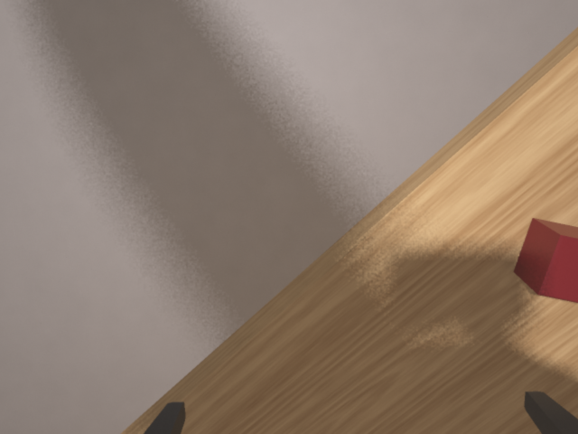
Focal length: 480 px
Operator: the spot at (x=68, y=401) further from lens than the cube near (x=567, y=262)
Reply YES or NO.
Robot: YES
Operator: How much distance separates the camera from the spot at (x=197, y=175)? Round it. Reply in plain English.
Robot: I'd estimate 0.89 meters.
Operator: From the camera's viewpoint, is the spot at (x=447, y=281) closer in than the spot at (x=284, y=100)? Reply YES or NO.
Robot: YES
Operator: Is the separation between the spot at (x=75, y=183) and the camera under 0.6 meters? Reply YES or NO.
Robot: NO
